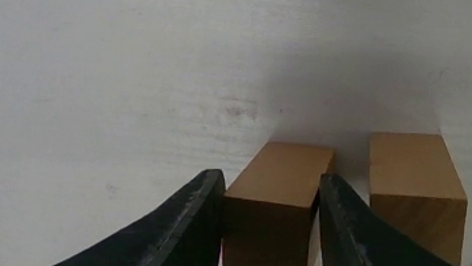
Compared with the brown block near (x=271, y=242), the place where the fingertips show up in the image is higher.
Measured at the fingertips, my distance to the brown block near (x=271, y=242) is 18 mm.
